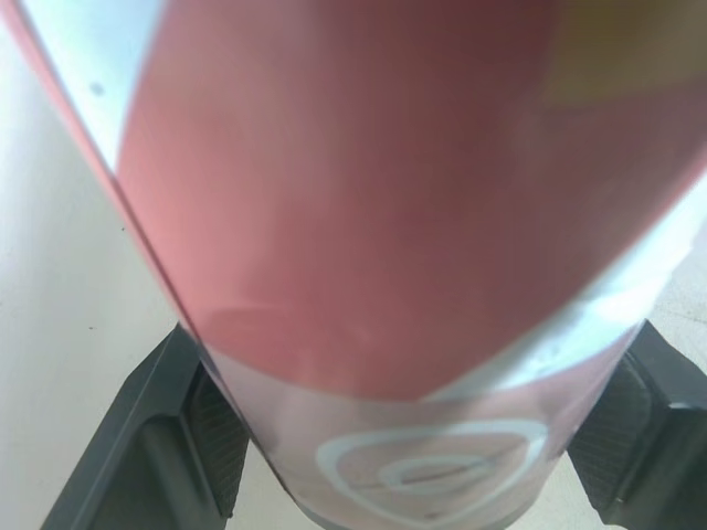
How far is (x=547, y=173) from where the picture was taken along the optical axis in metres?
0.043

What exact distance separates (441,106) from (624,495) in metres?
0.061

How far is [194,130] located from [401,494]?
0.054 m

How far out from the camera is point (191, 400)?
0.202ft

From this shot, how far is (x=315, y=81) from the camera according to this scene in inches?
1.61

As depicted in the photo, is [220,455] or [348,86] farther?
[220,455]

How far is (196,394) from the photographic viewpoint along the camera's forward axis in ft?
0.204

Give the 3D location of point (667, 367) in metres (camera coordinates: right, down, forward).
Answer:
(0.044, 0.014, 0.060)

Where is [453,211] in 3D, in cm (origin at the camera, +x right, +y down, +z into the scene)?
(1.0, -0.6, 4.5)

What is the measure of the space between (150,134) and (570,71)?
0.140 feet

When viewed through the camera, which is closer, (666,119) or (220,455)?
(666,119)

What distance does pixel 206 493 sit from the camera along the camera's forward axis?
65mm

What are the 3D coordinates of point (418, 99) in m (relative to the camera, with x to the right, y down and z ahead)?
(0.006, -0.016, 0.041)

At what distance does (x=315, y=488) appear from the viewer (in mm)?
63

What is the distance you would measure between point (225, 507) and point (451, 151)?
64 mm

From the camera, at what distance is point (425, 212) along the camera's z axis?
4.5cm

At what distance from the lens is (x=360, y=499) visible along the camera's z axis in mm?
62

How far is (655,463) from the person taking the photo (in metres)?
0.059

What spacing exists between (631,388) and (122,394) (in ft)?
0.239

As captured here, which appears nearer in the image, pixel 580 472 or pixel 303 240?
pixel 303 240
